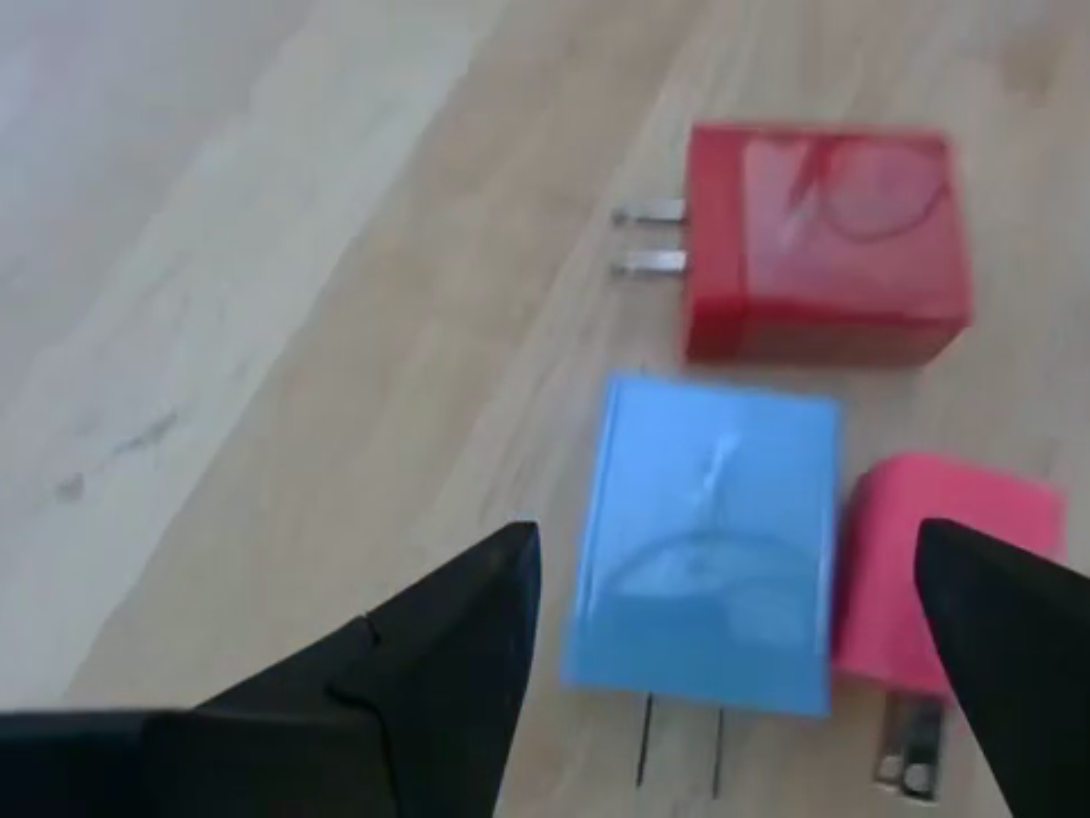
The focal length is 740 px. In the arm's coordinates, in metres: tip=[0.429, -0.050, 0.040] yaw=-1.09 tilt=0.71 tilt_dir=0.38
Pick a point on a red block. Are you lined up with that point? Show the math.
Red block: at (823, 241)
Spot straight below the gripper: (702, 567)
Offset right in the image ≈ 0.028 m
Offset up in the image ≈ 0.068 m
Image right, in the arm's axes = (cos(yaw), sin(yaw)) = (cos(-1.09), sin(-1.09)) = (0.462, -0.887)
Image up, in the arm's axes = (-sin(yaw), cos(yaw)) = (0.887, 0.462)
Move = offset right · image right + offset up · image up = 0.028 · (0.462, -0.887) + 0.068 · (0.887, 0.462) = (0.073, 0.007) m
New position = tip + move = (0.429, -0.050) + (0.073, 0.007) = (0.502, -0.043) m
Distance to move = √(0.073² + 0.007²) = 0.073 m
Lined up (within 0.02 m)? 0.073 ≥ 0.02, so no
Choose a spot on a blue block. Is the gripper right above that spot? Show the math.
Blue block: at (707, 548)
Spot straight below the gripper: (702, 567)
Offset right in the image ≈ 0.002 m
Offset up in the image ≈ 0.004 m
Image right, in the arm's axes = (cos(yaw), sin(yaw)) = (cos(-1.09), sin(-1.09)) = (0.462, -0.887)
Image up, in the arm's axes = (-sin(yaw), cos(yaw)) = (0.887, 0.462)
Move = offset right · image right + offset up · image up = 0.002 · (0.462, -0.887) + 0.004 · (0.887, 0.462) = (0.004, 0.000) m
New position = tip + move = (0.429, -0.050) + (0.004, 0.000) = (0.433, -0.050) m
Distance to move = √(0.004² + 0.000²) = 0.004 m
Lined up (within 0.02 m)? 0.004 < 0.02, so yes
